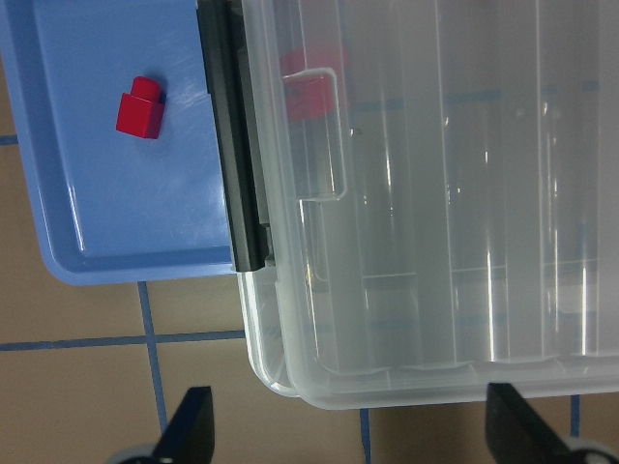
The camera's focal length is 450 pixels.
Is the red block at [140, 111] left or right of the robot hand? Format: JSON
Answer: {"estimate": "left"}
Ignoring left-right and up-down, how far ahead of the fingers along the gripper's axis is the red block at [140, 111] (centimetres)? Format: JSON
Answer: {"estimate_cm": 29.3}
